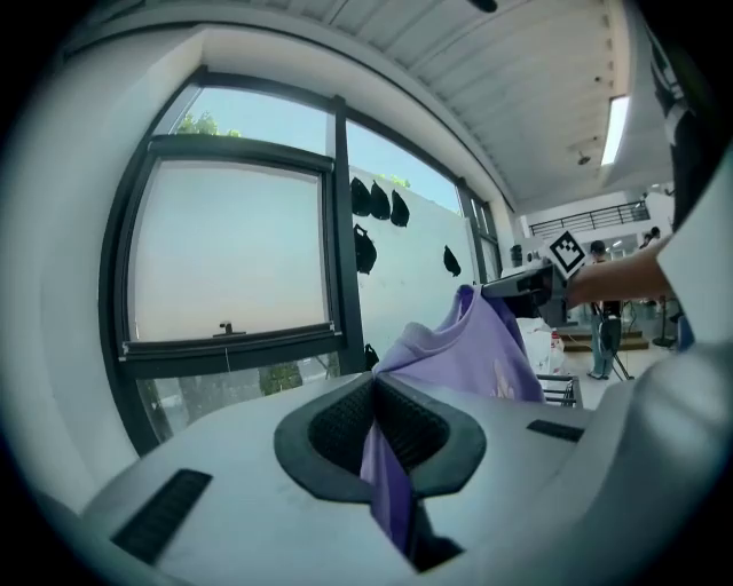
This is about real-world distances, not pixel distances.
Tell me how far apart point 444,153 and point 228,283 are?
80.83 inches

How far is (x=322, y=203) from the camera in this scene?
0.735m

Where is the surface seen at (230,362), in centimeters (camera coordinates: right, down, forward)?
(-47.2, 24.1, 45.8)

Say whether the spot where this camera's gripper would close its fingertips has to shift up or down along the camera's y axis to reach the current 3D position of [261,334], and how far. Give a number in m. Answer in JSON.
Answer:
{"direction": "down", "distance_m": 0.102}

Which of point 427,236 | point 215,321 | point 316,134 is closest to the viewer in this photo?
point 215,321

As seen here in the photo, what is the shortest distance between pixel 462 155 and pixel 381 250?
1522 millimetres

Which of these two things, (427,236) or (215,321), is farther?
(427,236)

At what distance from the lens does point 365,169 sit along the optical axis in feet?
3.206

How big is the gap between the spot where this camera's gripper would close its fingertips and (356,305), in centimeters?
61.8

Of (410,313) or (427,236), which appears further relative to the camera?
(427,236)

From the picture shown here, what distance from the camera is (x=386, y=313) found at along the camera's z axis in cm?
94.7

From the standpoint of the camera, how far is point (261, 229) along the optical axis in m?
0.596

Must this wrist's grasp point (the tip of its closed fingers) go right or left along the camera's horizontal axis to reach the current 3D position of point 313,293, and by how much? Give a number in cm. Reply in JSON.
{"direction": "left", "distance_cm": 25.3}

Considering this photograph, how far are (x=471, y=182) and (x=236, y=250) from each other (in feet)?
8.474

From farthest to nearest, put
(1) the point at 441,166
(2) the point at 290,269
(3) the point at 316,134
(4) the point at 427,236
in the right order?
1. (1) the point at 441,166
2. (4) the point at 427,236
3. (3) the point at 316,134
4. (2) the point at 290,269

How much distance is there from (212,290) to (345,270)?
1.670 ft

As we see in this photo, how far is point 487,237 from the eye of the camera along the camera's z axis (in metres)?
2.040

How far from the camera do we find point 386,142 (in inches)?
45.35

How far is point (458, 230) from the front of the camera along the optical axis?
1625 millimetres

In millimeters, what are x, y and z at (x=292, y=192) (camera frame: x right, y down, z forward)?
(-357, -439, 678)

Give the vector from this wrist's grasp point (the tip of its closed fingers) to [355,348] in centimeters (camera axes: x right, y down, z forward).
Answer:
(-7.7, 19.1, 58.9)

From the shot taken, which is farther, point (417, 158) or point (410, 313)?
point (417, 158)

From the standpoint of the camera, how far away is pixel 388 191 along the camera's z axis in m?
1.056

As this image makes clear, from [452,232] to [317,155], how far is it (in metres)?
1.337

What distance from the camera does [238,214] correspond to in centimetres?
54.3

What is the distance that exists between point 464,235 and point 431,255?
0.785 m

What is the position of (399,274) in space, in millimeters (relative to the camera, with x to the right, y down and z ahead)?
(163, -97, 1034)
